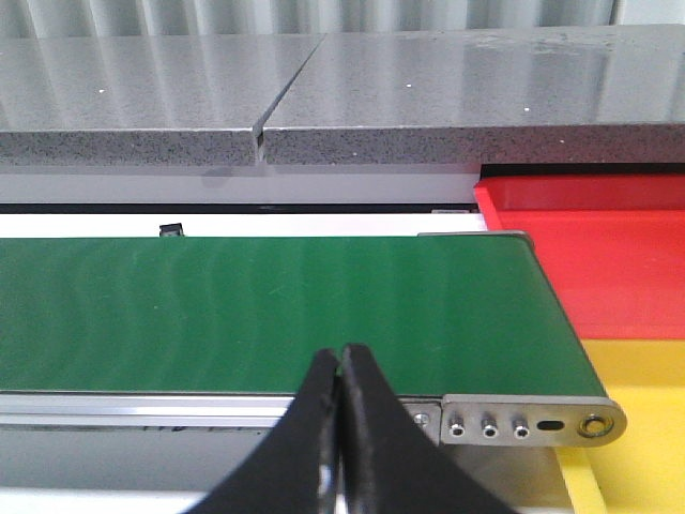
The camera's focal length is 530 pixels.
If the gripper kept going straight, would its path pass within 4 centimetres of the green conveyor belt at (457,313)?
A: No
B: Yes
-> A: No
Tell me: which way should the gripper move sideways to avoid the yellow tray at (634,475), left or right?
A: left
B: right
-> A: left
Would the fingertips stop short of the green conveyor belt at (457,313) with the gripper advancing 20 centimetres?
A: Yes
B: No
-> B: No
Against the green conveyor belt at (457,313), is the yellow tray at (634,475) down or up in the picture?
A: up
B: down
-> B: down
